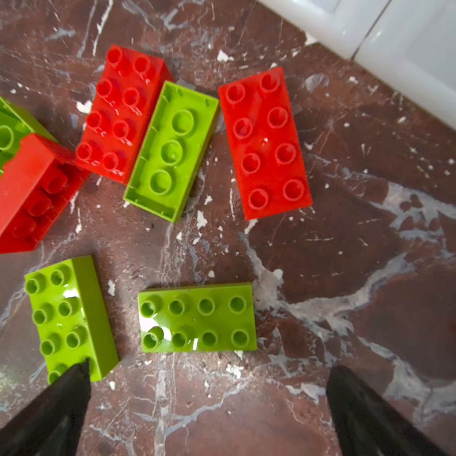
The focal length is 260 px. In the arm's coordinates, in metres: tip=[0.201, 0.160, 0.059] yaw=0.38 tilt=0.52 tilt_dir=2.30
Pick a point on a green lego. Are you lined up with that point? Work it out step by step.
Green lego: pixel (63, 287)
Spot straight below the gripper: (216, 334)
Error right in the image ≈ -0.084 m
Error up in the image ≈ 0.022 m
Image right, in the arm's axes = (cos(yaw), sin(yaw)) = (cos(0.38), sin(0.38)) = (0.929, 0.371)
Image up, in the arm's axes = (-sin(yaw), cos(yaw)) = (-0.371, 0.929)
Move = error right × image right + error up × image up = -0.084 × (0.929, 0.371) + 0.022 × (-0.371, 0.929) = (-0.086, -0.011) m
Goal = tip + move = (0.201, 0.160) + (-0.086, -0.011) = (0.115, 0.149) m
Distance to move = √((-0.086)² + (-0.011)²) = 0.087 m
Lined up (within 0.02 m)? 0.087 ≥ 0.02, so no
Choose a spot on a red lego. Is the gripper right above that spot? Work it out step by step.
Red lego: pixel (33, 192)
Spot straight below the gripper: (216, 334)
Error right in the image ≈ -0.094 m
Error up in the image ≈ 0.069 m
Image right, in the arm's axes = (cos(yaw), sin(yaw)) = (cos(0.38), sin(0.38)) = (0.929, 0.371)
Image up, in the arm's axes = (-sin(yaw), cos(yaw)) = (-0.371, 0.929)
Move = error right × image right + error up × image up = -0.094 × (0.929, 0.371) + 0.069 × (-0.371, 0.929) = (-0.113, 0.029) m
Goal = tip + move = (0.201, 0.160) + (-0.113, 0.029) = (0.088, 0.189) m
Distance to move = √((-0.113)² + 0.029²) = 0.117 m
Lined up (within 0.02 m)? 0.117 ≥ 0.02, so no
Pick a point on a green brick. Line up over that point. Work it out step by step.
Green brick: pixel (185, 113)
Spot straight below the gripper: (216, 334)
Error right in the image ≈ -0.017 m
Error up in the image ≈ 0.110 m
Image right, in the arm's axes = (cos(yaw), sin(yaw)) = (cos(0.38), sin(0.38)) = (0.929, 0.371)
Image up, in the arm's axes = (-sin(yaw), cos(yaw)) = (-0.371, 0.929)
Move = error right × image right + error up × image up = -0.017 × (0.929, 0.371) + 0.110 × (-0.371, 0.929) = (-0.057, 0.096) m
Goal = tip + move = (0.201, 0.160) + (-0.057, 0.096) = (0.144, 0.256) m
Distance to move = √((-0.057)² + 0.096²) = 0.112 m
Lined up to begin with (within 0.02 m)? 0.112 ≥ 0.02, so no
